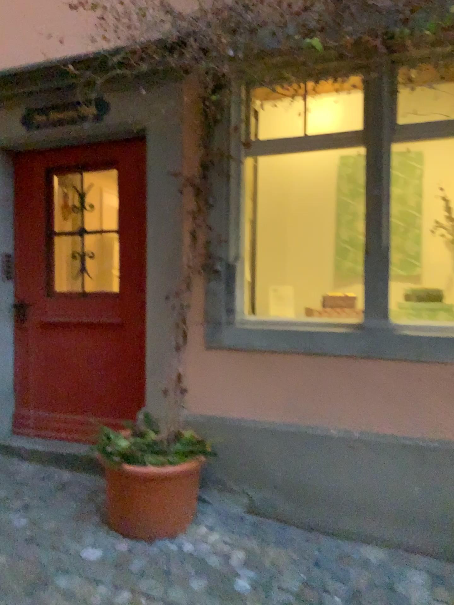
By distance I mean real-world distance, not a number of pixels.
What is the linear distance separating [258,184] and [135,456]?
198cm

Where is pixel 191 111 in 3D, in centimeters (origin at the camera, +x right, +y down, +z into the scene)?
(-18, -98, 268)

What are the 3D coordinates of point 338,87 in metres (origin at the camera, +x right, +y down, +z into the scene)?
(0.72, -1.35, 3.27)

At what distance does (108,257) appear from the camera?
4594 mm

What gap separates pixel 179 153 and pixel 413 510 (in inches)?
84.0

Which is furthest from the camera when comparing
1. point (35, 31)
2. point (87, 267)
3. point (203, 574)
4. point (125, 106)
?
point (87, 267)

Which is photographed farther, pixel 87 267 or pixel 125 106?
pixel 87 267

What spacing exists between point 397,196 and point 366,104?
0.71m

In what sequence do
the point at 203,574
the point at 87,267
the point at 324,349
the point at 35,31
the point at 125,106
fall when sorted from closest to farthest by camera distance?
1. the point at 203,574
2. the point at 324,349
3. the point at 125,106
4. the point at 35,31
5. the point at 87,267

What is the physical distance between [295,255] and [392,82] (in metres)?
1.26

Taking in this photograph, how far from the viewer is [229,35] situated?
2.50 metres

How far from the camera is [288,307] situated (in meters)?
3.33

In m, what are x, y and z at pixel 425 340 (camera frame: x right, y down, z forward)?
(0.93, 0.21, 2.37)

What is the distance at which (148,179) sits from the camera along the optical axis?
116 inches

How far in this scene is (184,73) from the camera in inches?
101

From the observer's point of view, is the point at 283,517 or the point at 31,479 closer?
the point at 283,517

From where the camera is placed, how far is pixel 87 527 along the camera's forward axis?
2383 millimetres

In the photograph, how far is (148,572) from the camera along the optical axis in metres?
2.06

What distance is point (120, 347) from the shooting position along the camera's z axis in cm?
313

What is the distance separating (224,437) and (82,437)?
3.29ft

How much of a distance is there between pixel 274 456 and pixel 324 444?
0.27 metres

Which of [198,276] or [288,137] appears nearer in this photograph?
[198,276]

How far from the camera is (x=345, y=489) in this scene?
246cm
